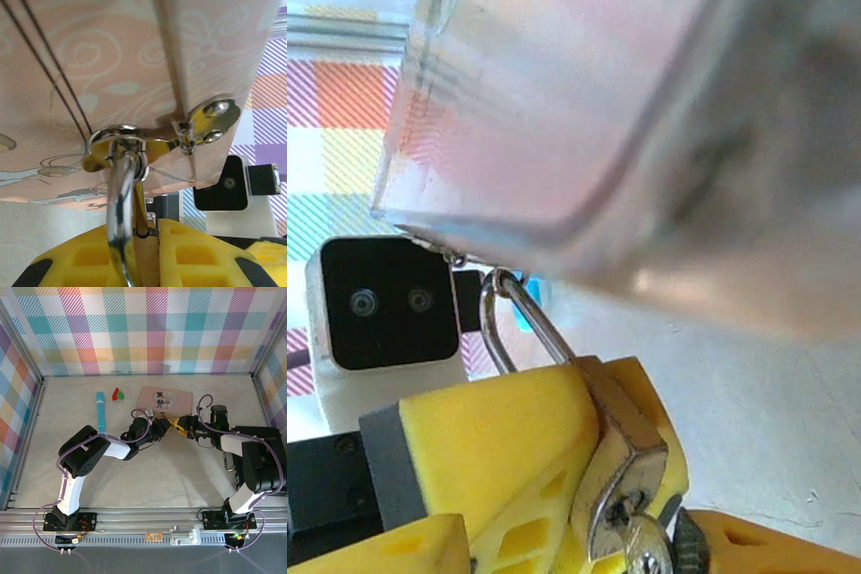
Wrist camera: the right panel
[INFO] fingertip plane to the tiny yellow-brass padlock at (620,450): 10 millimeters
